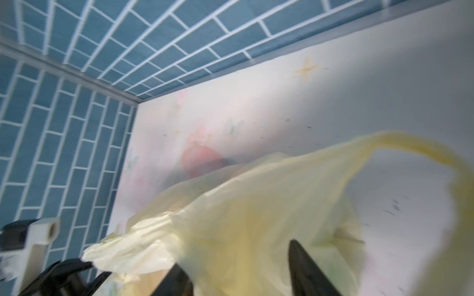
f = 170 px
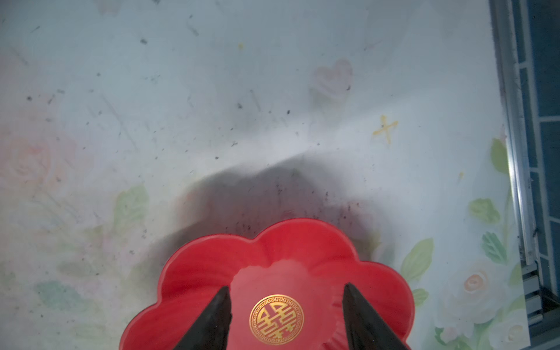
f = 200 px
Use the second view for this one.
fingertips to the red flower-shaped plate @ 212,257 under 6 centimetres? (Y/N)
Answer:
N
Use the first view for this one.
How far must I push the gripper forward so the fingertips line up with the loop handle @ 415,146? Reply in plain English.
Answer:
Something like 8.5 centimetres.
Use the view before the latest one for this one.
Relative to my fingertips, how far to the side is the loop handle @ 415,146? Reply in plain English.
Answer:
Best guess: 17.3 centimetres to the right.
